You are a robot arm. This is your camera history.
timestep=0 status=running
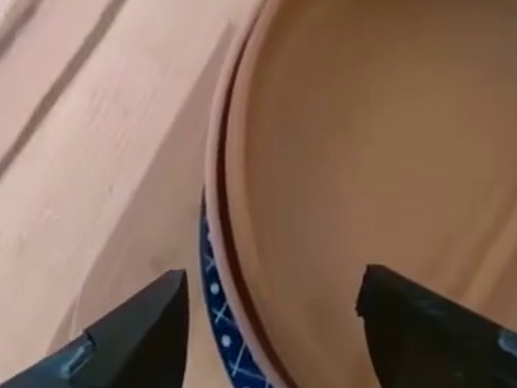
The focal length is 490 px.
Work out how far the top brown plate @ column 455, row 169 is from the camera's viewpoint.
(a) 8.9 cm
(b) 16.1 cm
b

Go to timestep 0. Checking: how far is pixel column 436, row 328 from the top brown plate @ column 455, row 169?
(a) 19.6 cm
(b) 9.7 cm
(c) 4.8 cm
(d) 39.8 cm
b

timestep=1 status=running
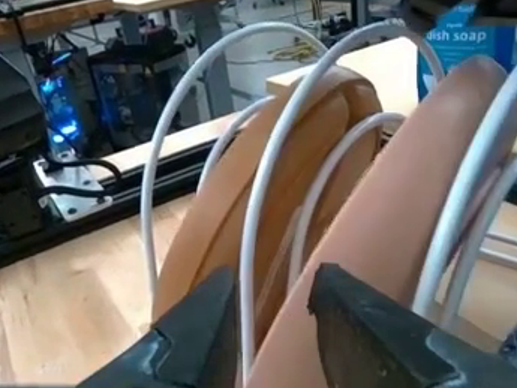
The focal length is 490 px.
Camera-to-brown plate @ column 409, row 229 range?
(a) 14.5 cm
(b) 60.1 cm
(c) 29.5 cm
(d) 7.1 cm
a

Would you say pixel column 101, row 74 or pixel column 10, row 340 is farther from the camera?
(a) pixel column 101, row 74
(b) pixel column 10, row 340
a

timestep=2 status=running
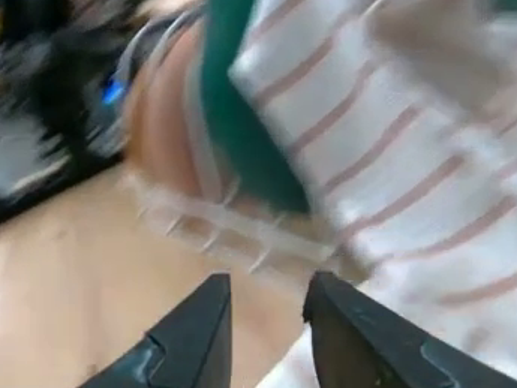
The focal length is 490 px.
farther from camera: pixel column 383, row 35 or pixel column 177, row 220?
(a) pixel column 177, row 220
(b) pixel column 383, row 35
a

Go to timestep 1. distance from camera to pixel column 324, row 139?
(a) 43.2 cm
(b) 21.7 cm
b

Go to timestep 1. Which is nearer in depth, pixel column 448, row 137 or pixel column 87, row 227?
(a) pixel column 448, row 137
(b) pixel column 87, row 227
a

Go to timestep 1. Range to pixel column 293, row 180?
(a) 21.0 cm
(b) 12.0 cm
a

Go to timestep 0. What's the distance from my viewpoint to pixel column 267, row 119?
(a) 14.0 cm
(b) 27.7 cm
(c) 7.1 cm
a

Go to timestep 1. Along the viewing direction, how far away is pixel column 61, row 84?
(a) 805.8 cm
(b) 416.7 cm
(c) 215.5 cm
c

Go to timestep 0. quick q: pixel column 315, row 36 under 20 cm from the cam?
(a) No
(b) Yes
b

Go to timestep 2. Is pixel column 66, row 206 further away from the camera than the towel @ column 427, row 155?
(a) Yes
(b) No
a

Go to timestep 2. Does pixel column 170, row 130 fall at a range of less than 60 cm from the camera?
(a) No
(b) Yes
b

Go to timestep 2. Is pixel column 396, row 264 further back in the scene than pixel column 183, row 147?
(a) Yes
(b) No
b

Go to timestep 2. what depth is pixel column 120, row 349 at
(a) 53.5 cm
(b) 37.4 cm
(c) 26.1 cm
b

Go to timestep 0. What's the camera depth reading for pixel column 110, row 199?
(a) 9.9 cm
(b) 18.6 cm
b

